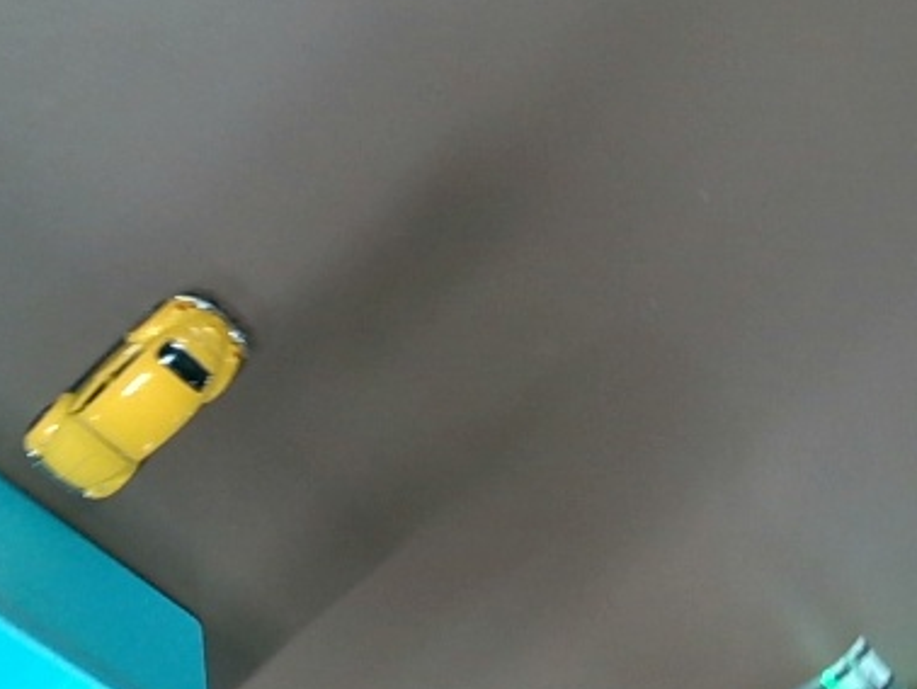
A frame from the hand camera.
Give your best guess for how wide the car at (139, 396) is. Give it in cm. 4.5
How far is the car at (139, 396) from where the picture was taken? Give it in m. 0.408
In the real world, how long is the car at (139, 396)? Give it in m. 0.107
